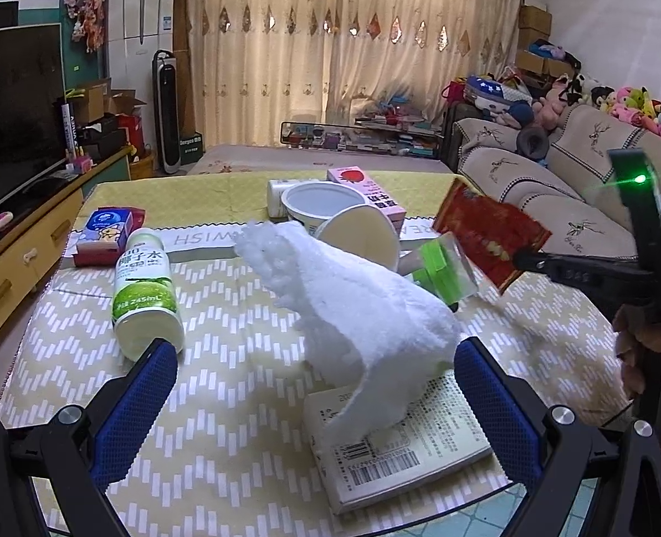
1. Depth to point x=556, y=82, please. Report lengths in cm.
Roughly 182.3 centimeters.
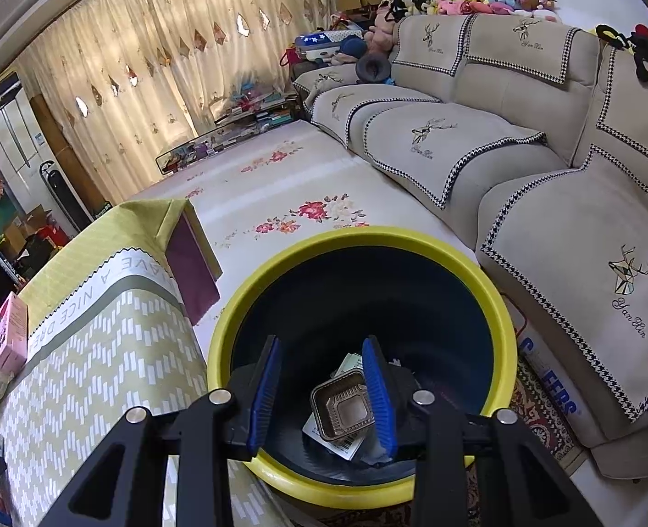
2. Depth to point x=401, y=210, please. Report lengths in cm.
Roughly 102.4 centimeters.
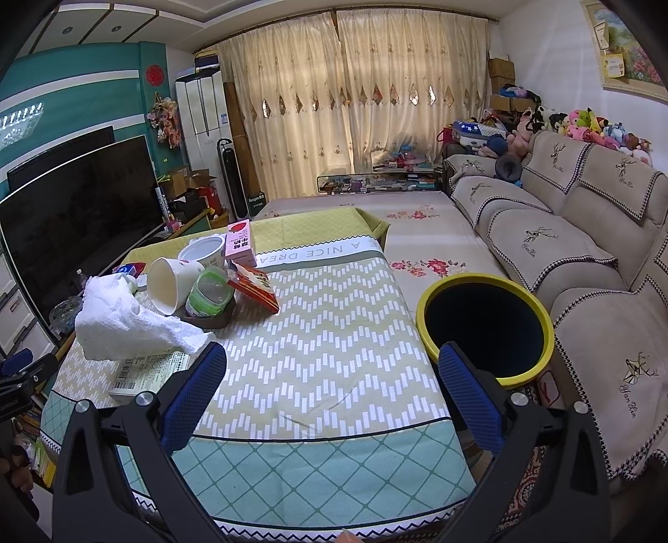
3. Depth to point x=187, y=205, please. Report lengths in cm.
Roughly 192.8 centimeters.
